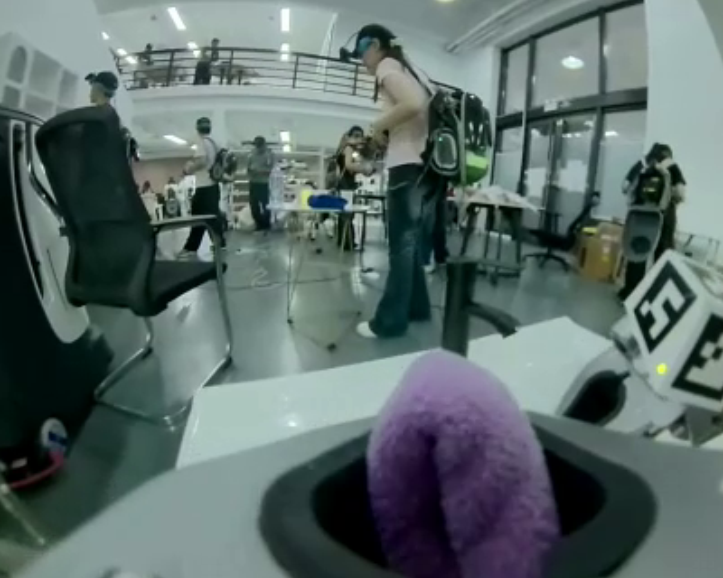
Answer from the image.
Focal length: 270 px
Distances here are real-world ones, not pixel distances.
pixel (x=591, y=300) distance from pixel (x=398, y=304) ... 1.9 m
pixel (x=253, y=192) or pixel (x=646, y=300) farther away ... Pixel (x=253, y=192)
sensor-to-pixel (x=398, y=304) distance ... 1.4 m
